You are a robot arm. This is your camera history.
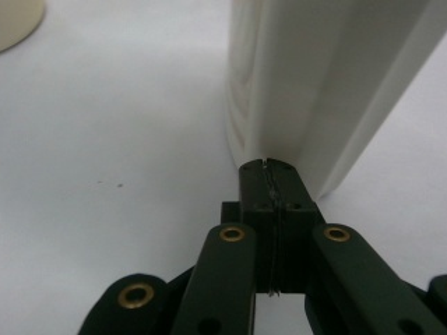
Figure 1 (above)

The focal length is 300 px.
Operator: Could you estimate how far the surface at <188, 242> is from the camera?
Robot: 123 mm
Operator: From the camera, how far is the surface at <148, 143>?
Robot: 146 mm
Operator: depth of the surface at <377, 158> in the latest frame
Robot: 142 mm
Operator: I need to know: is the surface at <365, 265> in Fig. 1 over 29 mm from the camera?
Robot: yes
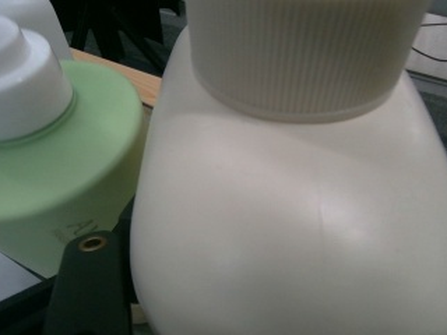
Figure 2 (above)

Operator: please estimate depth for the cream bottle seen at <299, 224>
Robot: 57 mm
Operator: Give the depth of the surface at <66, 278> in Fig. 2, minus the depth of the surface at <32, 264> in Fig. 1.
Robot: -49 mm
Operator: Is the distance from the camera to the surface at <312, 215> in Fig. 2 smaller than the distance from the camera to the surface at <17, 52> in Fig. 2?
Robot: yes
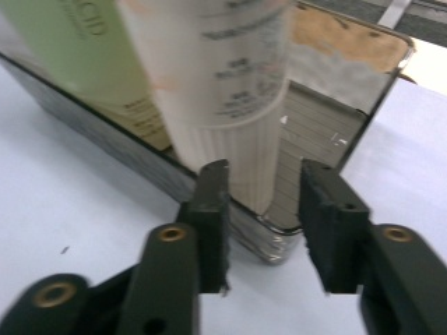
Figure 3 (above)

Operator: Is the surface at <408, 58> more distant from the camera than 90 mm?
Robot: yes
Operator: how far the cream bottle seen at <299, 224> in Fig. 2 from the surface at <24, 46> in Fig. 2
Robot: 94 mm
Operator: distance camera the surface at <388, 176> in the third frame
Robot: 220 mm
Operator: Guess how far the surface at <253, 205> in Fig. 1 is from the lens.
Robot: 78 mm
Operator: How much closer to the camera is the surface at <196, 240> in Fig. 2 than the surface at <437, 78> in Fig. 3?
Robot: 223 mm
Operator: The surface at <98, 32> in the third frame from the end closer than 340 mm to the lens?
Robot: yes
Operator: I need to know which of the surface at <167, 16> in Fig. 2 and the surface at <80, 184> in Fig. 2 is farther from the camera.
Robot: the surface at <167, 16> in Fig. 2
